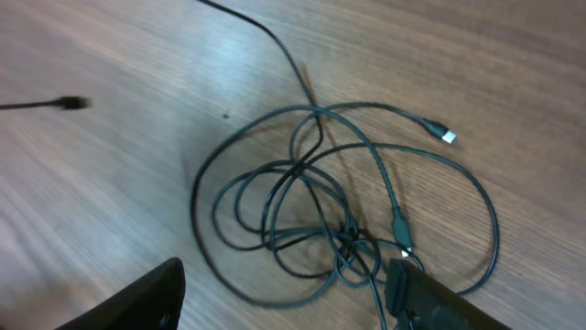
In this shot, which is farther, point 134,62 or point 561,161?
point 134,62

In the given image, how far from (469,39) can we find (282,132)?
0.560ft

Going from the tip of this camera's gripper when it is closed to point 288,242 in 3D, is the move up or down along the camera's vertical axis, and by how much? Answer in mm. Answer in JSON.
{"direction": "down", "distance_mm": 34}

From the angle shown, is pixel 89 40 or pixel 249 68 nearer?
pixel 249 68

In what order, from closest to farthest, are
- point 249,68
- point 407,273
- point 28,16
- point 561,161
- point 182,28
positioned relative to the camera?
point 407,273, point 561,161, point 249,68, point 182,28, point 28,16

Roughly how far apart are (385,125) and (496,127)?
0.268 ft

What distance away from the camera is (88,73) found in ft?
1.170

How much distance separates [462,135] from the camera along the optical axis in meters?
0.230

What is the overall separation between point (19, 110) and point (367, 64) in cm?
44.3

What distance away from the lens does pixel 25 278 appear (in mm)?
356

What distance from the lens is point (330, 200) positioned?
0.837 feet

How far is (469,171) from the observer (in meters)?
0.226

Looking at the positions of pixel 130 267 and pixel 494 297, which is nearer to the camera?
pixel 494 297

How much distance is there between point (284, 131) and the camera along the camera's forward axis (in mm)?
274

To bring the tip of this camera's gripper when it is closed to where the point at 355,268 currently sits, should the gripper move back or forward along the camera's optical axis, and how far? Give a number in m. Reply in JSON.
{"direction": "forward", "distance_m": 0.149}

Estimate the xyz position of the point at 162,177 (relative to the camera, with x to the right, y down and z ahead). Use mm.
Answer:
(-133, 14, 309)

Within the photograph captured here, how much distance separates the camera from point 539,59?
220mm

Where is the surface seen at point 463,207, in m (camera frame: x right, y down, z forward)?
(0.132, 0.033, 0.225)

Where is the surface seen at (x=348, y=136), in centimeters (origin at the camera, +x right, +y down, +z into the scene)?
(5.0, -2.4, 25.6)

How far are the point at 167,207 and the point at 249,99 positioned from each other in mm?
139

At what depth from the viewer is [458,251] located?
0.223 meters

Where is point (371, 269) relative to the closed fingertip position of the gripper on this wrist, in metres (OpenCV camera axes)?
(0.066, 0.050, 0.145)

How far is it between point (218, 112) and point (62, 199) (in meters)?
0.226

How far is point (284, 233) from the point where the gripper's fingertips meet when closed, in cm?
17.2

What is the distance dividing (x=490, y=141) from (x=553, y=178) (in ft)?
0.155

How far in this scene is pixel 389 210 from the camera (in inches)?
9.47

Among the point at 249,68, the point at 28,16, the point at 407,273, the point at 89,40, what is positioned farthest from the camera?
the point at 28,16
